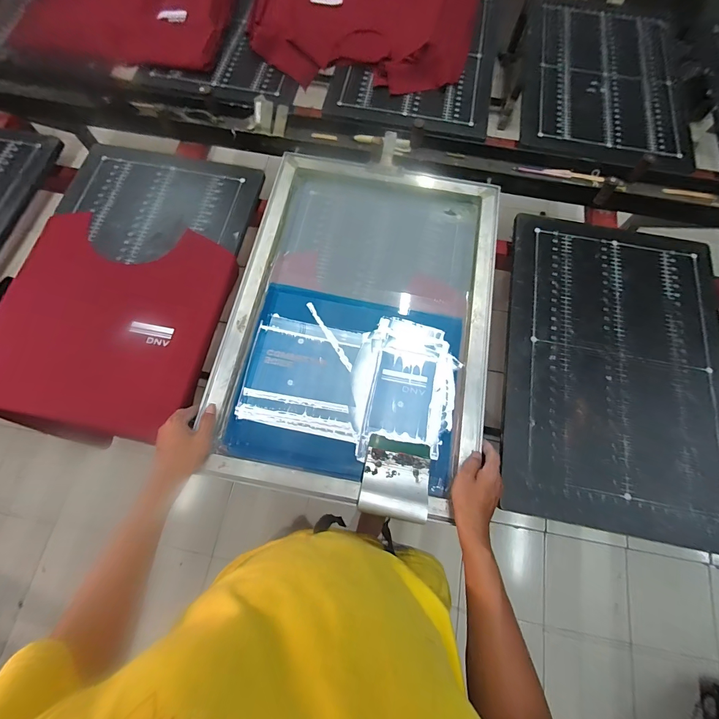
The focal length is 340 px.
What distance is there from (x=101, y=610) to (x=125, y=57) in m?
1.159

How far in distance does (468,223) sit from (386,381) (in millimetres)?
377

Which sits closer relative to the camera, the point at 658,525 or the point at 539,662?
the point at 658,525

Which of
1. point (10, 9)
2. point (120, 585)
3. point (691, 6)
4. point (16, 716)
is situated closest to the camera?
point (16, 716)

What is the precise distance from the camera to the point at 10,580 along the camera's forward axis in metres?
1.190

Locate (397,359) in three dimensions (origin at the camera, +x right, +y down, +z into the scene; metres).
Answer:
(0.069, -0.001, 0.622)

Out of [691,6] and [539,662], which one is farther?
[691,6]

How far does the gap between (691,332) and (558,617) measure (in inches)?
40.09

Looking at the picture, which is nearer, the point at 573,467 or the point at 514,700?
the point at 514,700

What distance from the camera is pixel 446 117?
798mm

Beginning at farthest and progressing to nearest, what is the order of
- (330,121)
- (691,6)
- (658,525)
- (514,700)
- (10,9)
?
(691,6) → (10,9) → (330,121) → (658,525) → (514,700)

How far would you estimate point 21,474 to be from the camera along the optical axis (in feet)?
4.203

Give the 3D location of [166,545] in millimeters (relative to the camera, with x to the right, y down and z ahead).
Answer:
(-674, 648, 1191)

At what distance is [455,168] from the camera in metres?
0.759

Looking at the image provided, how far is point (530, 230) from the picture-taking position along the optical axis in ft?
2.324

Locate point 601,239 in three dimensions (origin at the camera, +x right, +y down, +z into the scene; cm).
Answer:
(49.8, -24.6, 70.3)

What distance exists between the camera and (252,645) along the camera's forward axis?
26.2cm

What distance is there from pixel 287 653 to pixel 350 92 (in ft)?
3.388

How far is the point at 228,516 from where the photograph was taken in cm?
126.1

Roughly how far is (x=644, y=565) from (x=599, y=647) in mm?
323

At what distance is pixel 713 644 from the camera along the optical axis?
1059 millimetres

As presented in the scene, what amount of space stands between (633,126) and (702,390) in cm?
64.8

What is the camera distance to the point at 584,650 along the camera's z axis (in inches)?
42.00
